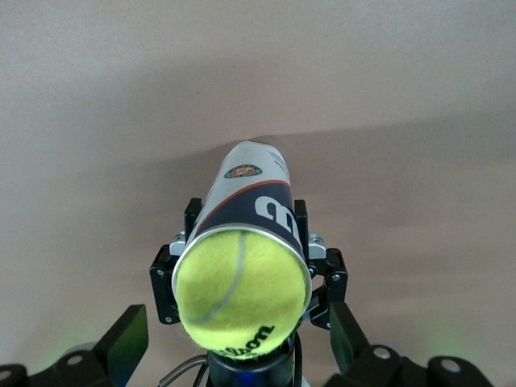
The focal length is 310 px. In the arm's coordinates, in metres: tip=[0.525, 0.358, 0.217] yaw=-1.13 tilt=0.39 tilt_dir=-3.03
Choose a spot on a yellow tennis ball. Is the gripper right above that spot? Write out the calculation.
Yellow tennis ball: at (242, 290)
Spot straight below the gripper: (239, 308)
Gap right in the image ≈ 0.001 m
Gap up in the image ≈ 0.009 m
Image right, in the arm's axes = (cos(yaw), sin(yaw)) = (cos(-1.13), sin(-1.13)) = (0.427, -0.904)
Image up, in the arm's axes = (-sin(yaw), cos(yaw)) = (0.904, 0.427)
Move = gap right × image right + gap up × image up = 0.001 × (0.427, -0.904) + 0.009 × (0.904, 0.427) = (0.009, 0.003) m
Target = tip + move = (0.525, 0.358) + (0.009, 0.003) = (0.534, 0.361) m
Length of the move = √(0.009² + 0.003²) = 0.009 m
Lined up (within 0.02 m)? 0.009 < 0.02, so yes
